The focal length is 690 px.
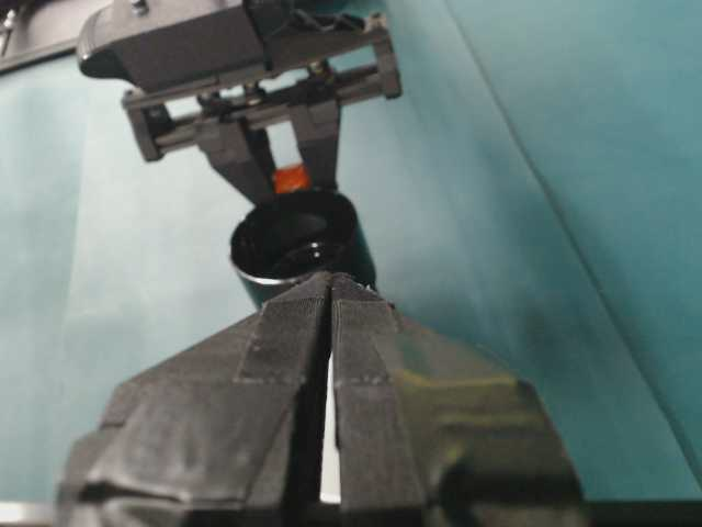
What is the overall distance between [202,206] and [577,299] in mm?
288

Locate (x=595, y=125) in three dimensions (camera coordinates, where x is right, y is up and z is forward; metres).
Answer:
(0.168, 0.124, 0.498)

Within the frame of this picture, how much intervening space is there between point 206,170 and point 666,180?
1.134ft

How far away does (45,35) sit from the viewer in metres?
0.802

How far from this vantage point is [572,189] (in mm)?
462

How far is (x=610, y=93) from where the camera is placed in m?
0.516

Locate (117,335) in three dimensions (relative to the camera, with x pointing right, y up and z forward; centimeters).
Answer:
(-16.6, -2.7, 46.1)

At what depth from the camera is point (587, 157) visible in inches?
18.83

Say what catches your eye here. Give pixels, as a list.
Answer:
- holder (275, 247)

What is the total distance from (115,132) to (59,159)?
5.5cm

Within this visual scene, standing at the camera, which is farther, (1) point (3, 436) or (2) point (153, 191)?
(2) point (153, 191)

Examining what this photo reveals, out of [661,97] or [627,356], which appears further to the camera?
[661,97]

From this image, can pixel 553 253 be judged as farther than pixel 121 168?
No

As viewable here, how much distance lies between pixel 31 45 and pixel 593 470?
2.553ft

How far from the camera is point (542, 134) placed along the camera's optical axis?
1.648ft

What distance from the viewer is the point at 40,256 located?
532mm

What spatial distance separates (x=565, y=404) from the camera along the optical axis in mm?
363

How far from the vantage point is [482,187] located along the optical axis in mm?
480
